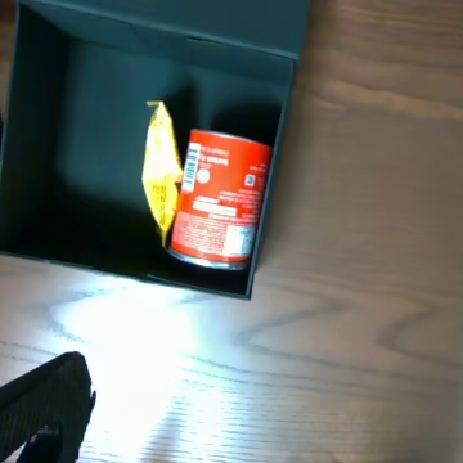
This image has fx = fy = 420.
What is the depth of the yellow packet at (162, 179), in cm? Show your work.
Physical size ≈ 10.8 cm
Edges: (162, 102), (162, 238)
Size in the image = 238 - 102 = 136 px
Distance from the camera = focal length · physical size / size in the image = 420 · 10.8 / 136 = 33.4 cm
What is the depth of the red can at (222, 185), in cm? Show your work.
Physical size ≈ 9.9 cm
Edges: (206, 265), (233, 136)
Size in the image = √((233 - 206)² + (265 - 136)²) = 132 px
Distance from the camera = focal length · physical size / size in the image = 420 · 9.9 / 132 = 31.5 cm
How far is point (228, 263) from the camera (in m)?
0.323
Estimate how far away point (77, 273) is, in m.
0.390
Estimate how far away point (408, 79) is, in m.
0.376
